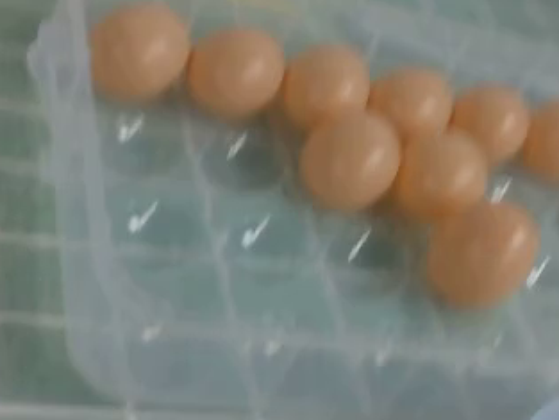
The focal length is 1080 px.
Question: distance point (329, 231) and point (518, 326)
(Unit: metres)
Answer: 0.098 m.

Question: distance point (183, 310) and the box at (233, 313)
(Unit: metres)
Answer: 0.021 m.

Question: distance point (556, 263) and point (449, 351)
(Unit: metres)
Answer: 0.121 m.

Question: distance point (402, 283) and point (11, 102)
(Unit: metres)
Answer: 0.186 m.

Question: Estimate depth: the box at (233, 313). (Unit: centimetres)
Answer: 42.1 cm.

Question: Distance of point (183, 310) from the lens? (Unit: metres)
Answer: 0.411 m.

